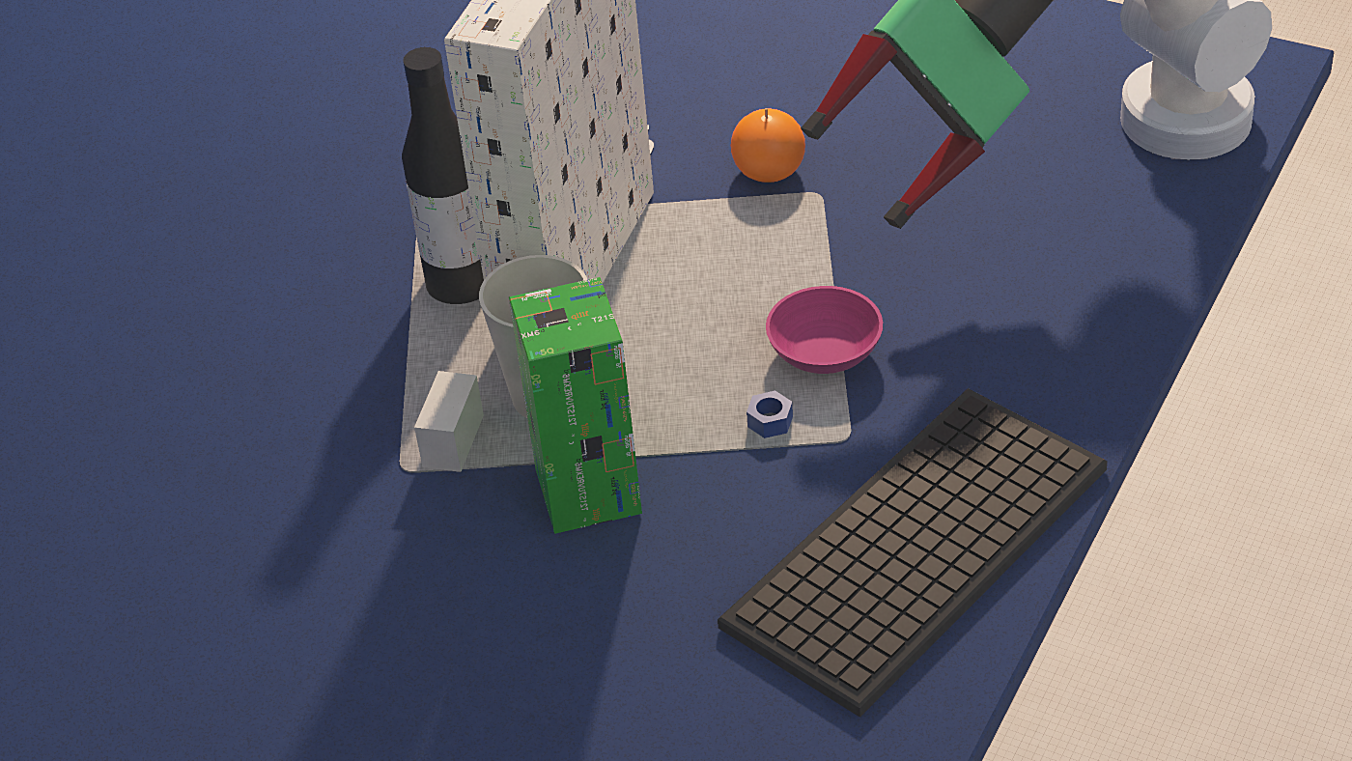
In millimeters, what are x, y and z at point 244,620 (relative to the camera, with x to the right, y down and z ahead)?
(-318, 177, 1750)

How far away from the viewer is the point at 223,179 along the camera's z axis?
2.134 meters

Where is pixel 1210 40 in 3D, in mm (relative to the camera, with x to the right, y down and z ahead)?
(444, -283, 1970)

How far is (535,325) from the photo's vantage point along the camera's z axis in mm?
1691

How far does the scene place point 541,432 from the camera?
67.49 inches

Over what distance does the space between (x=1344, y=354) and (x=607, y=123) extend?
1504 millimetres

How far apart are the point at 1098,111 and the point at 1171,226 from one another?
0.168 meters

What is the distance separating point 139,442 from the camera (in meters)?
1.894

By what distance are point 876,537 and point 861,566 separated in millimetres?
30

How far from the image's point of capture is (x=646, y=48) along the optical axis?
223.3 centimetres

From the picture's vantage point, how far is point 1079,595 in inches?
111.57

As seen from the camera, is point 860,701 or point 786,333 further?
point 786,333

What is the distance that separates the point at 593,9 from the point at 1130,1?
1.594 ft

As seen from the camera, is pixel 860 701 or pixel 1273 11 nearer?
pixel 860 701

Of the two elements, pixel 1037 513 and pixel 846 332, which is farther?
pixel 846 332

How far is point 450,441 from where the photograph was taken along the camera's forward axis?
5.977 ft

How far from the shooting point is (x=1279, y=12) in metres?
3.651
